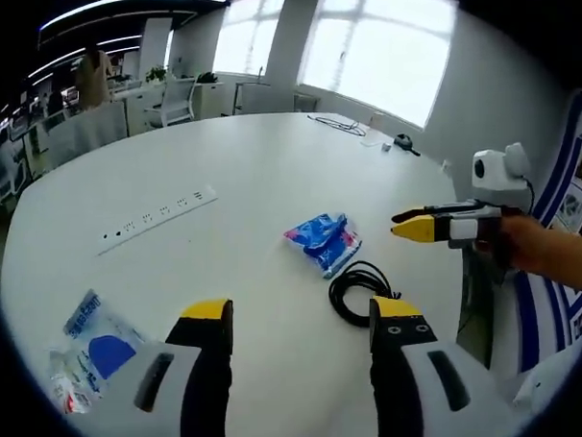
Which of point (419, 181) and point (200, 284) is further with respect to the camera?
point (419, 181)

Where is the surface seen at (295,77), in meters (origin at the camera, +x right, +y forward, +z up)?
(0.034, 2.284, 1.924)

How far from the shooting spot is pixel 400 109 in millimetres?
1724

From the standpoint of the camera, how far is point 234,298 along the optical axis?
263 millimetres

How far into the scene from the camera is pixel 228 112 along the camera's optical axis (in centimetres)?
304.5

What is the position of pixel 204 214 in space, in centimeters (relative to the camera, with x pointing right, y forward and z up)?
(-17.2, 37.6, 0.7)

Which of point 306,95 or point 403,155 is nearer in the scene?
point 403,155

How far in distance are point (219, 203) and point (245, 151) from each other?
0.290 metres

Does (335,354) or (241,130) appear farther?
(241,130)

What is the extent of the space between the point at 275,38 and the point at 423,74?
85.42 inches

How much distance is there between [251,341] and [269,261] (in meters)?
0.137

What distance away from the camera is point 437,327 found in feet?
0.845

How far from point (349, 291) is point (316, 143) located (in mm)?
688

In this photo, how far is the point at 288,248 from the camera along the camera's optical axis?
0.357m

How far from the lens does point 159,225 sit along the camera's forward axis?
32.7 cm

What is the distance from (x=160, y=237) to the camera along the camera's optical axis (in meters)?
0.307

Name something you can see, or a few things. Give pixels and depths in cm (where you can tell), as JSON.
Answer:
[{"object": "coiled black cable", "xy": [361, 291]}, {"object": "white power strip", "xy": [158, 216], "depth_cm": 34.2}, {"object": "big white table", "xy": [247, 176], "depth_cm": 51.2}, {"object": "blue tissue pack", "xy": [324, 241], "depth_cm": 34.5}]

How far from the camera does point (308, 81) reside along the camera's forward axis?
2.255m
